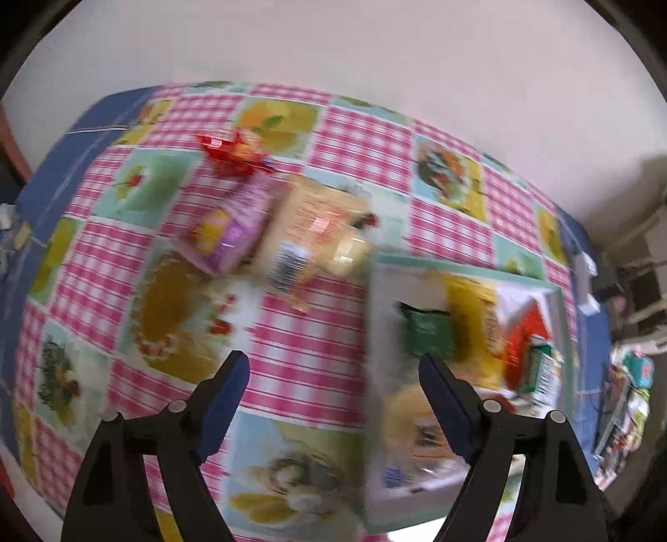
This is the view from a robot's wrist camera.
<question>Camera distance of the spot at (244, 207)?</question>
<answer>19.3 centimetres</answer>
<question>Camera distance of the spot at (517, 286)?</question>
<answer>25.6 centimetres</answer>
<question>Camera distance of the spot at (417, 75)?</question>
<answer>26.2 centimetres</answer>
